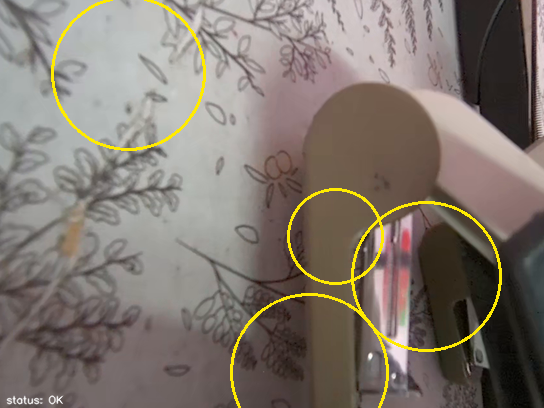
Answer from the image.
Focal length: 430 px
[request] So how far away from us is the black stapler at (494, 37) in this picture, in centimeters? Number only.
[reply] 17.4
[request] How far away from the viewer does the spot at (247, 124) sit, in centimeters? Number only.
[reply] 9.3
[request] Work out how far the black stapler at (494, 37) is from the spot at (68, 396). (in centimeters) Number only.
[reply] 19.0
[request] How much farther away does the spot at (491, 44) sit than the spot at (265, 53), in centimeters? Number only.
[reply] 7.7
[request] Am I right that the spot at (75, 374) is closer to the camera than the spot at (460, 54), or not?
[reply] Yes.
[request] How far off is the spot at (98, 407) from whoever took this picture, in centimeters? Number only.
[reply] 7.0
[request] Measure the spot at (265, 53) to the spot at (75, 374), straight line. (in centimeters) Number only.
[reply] 6.8
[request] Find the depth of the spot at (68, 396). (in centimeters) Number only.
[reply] 6.8
